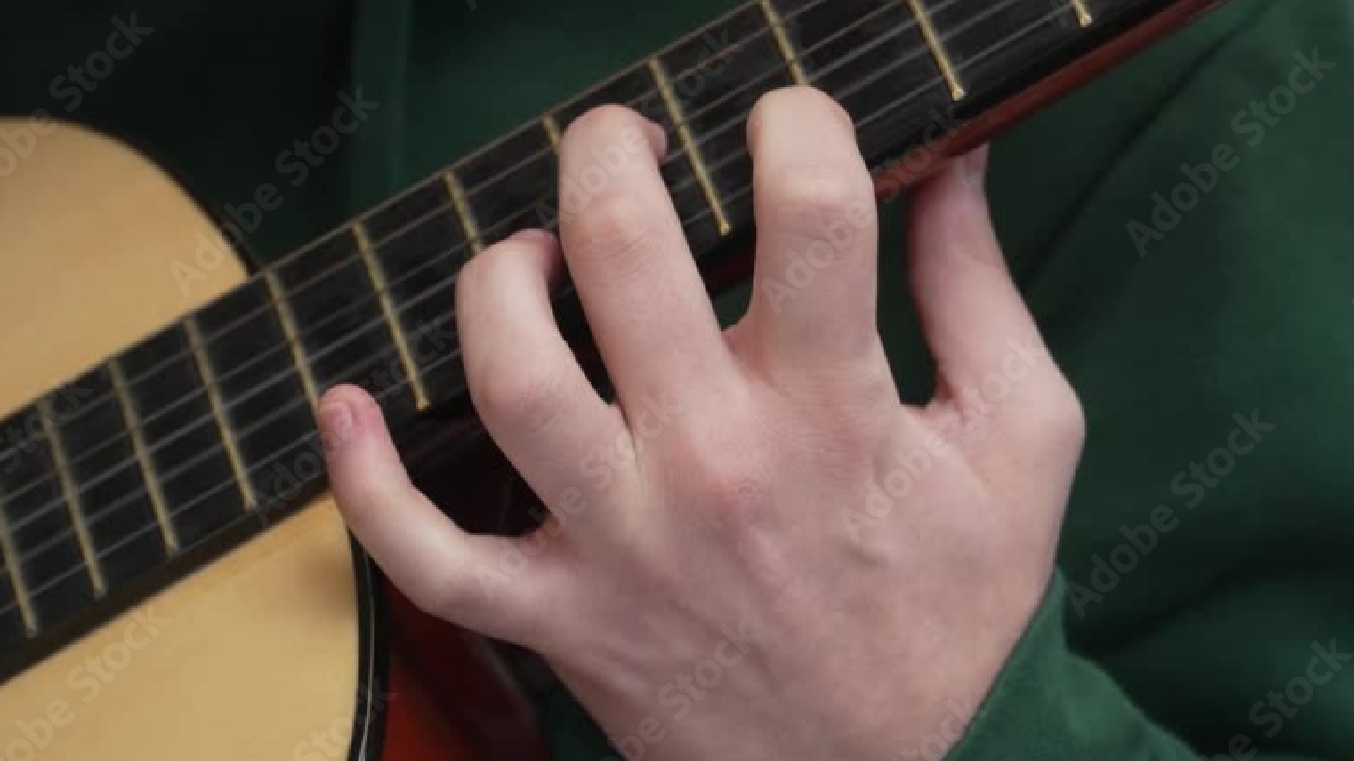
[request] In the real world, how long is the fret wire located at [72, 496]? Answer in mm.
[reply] ~54 millimetres.
